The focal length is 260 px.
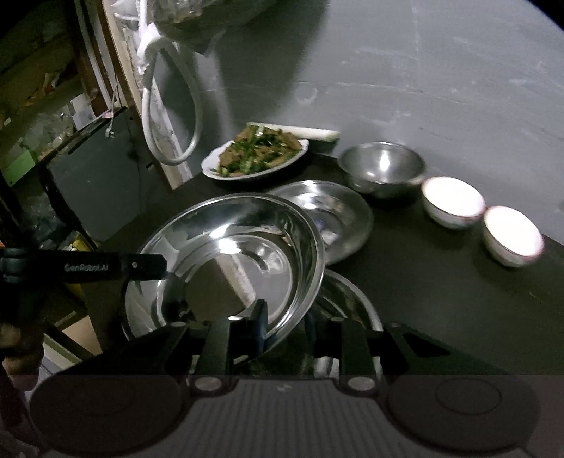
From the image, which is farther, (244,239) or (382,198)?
(382,198)

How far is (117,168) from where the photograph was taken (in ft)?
2.794

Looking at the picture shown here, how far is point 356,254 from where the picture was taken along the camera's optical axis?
0.290 m

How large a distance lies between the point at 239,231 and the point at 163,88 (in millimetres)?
617

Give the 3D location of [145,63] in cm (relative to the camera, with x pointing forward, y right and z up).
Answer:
(35.2, -27.0, 35.0)

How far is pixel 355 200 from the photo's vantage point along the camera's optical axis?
1.089 feet

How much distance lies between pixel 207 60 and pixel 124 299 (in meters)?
0.595

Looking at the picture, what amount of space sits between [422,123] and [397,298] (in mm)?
253

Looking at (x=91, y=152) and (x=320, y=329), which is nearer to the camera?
(x=320, y=329)

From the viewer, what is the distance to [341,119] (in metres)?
0.402

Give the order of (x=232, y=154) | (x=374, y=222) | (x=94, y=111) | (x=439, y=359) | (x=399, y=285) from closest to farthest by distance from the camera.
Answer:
(x=439, y=359), (x=399, y=285), (x=374, y=222), (x=232, y=154), (x=94, y=111)

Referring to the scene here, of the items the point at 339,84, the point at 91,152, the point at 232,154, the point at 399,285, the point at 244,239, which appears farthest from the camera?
the point at 91,152

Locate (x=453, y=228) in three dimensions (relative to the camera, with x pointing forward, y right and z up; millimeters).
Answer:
(280, 211, 22)

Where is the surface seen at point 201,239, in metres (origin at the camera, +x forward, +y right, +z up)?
(0.217, -0.073, 0.006)

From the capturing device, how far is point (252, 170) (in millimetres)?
414

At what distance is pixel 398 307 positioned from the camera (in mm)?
233

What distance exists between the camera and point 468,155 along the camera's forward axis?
0.929ft

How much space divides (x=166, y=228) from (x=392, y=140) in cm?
34.6

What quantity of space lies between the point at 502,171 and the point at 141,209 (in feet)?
3.954

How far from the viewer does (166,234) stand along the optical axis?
0.676ft

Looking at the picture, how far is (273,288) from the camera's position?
17.9cm

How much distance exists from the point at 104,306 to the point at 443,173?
53.8cm
